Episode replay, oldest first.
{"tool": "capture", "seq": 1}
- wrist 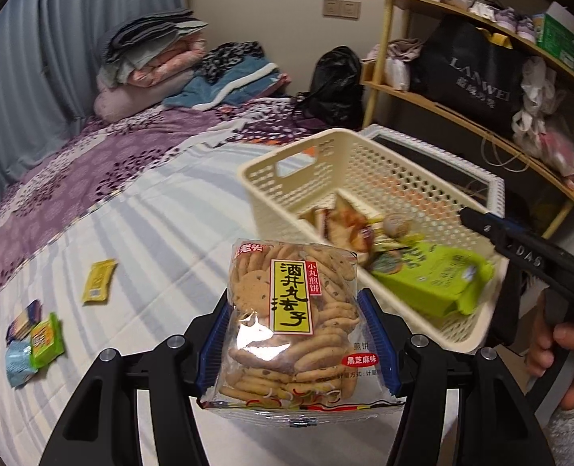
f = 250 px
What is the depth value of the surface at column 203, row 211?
378 millimetres.
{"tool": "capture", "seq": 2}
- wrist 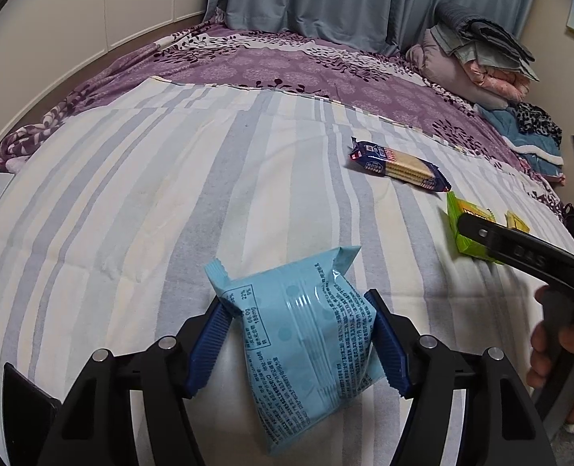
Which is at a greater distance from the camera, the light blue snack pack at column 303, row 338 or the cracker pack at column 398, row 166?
The cracker pack.
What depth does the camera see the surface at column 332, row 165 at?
253 millimetres.
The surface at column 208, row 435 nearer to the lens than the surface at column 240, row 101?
Yes.
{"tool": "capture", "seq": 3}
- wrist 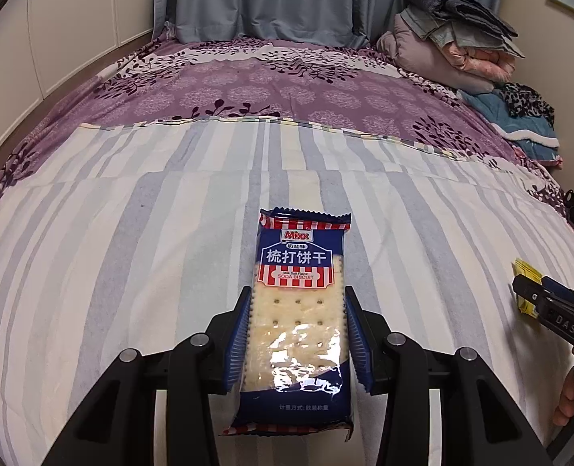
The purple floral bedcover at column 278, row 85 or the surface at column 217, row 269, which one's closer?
The surface at column 217, row 269.
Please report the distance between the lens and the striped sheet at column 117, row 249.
170 millimetres.
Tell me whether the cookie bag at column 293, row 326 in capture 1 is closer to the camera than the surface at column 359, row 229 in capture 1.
Yes.
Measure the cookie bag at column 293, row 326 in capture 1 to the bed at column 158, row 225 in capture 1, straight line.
355 millimetres.
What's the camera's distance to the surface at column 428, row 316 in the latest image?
151 millimetres.
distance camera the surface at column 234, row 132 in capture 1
787 millimetres.
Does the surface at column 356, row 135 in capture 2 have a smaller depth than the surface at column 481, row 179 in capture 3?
Yes.
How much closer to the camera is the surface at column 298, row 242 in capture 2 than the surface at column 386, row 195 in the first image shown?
163 millimetres.
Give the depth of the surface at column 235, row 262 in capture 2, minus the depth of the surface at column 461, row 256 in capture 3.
-26 millimetres.
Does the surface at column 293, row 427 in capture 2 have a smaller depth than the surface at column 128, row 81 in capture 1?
Yes.
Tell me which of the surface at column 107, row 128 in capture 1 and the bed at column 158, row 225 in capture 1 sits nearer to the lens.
The bed at column 158, row 225 in capture 1.
